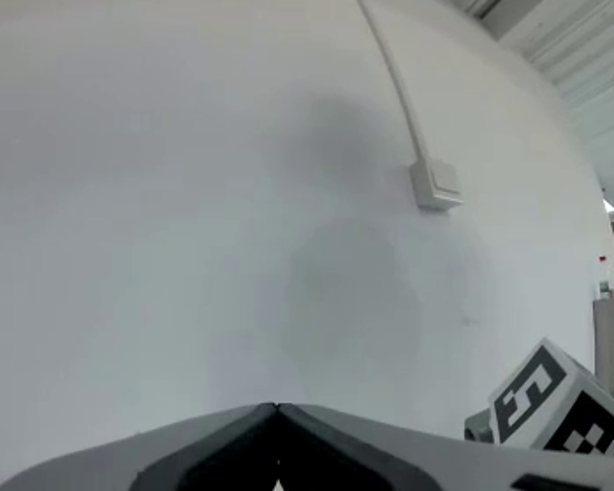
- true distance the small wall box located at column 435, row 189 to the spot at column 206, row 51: 48.4 centimeters
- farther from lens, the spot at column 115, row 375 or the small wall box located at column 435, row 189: the small wall box located at column 435, row 189
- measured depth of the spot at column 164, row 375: 27.1 centimeters
